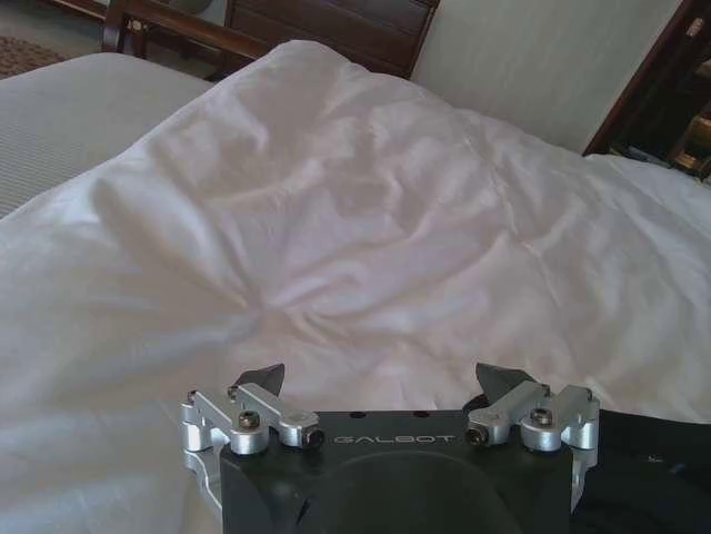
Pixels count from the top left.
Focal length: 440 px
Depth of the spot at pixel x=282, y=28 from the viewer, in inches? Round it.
100 inches
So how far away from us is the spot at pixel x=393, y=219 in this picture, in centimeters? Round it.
51 centimeters
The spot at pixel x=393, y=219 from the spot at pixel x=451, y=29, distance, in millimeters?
2995 millimeters
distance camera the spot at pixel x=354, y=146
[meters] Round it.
0.69 meters
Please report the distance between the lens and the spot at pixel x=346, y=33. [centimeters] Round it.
256 centimeters
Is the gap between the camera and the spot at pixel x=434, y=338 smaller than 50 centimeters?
yes
